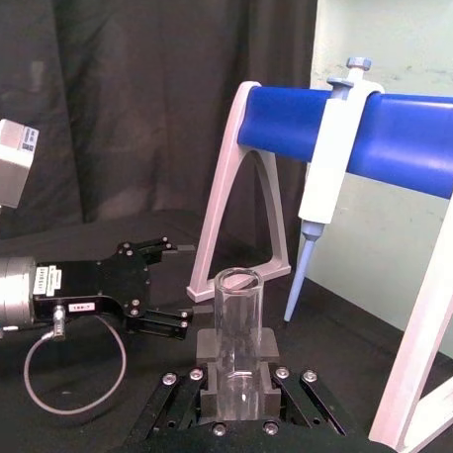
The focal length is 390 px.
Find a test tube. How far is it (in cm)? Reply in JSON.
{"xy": [231, 344], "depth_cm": 13.9}
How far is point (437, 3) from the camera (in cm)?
62.5
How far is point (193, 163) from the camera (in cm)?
83.1
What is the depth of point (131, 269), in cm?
35.7
